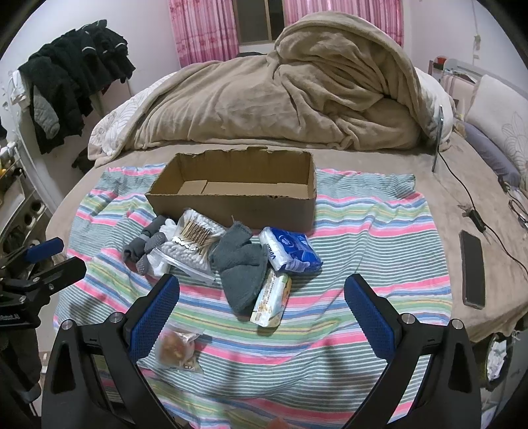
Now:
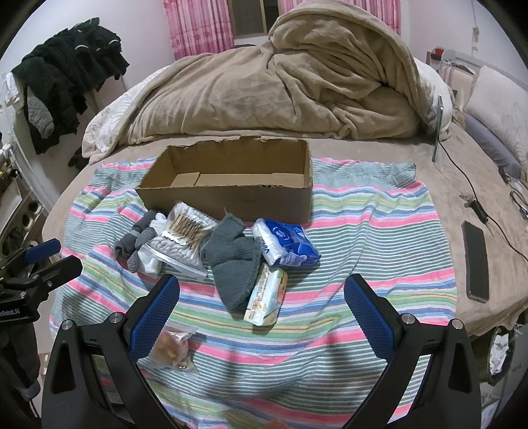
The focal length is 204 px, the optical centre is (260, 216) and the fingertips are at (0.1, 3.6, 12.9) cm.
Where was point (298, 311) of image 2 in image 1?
[300, 314]
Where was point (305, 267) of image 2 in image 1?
[308, 273]
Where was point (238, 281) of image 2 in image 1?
[244, 285]
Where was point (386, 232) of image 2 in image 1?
[385, 241]
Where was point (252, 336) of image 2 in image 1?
[256, 337]
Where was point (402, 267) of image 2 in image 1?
[400, 274]
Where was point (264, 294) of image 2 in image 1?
[270, 297]
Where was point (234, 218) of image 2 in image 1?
[241, 226]
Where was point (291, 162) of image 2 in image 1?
[296, 173]
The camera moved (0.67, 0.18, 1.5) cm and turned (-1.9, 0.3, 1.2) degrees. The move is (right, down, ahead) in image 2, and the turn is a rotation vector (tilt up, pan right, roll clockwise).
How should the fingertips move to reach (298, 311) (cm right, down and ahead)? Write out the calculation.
In image 1: (300, 314)
Lens distortion: too large to triangulate
Depth ≈ 20.6 cm
Right of the camera ≈ 4.2 cm
Down from the camera ≈ 10.5 cm
From the fingertips = (right, down, depth) - fingertips = (4.2, 10.5, 20.6) - (0.1, 3.6, 12.9) = (4.1, 6.9, 7.7) cm
Between the fingers? no
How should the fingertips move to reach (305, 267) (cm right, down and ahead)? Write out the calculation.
In image 1: (308, 273)
Lens distortion: small
Corrected for the turn = (308, 273) rotated by (1.9, -0.3, -1.2) degrees = (308, 265)
Disparity in x = 308 - 305 = 3 px, too small to triangulate
Depth ≈ 23.6 cm
Right of the camera ≈ 5.4 cm
Down from the camera ≈ 6.1 cm
From the fingertips = (right, down, depth) - fingertips = (5.4, 6.1, 23.6) - (0.1, 3.6, 12.9) = (5.3, 2.5, 10.7) cm
Between the fingers? no
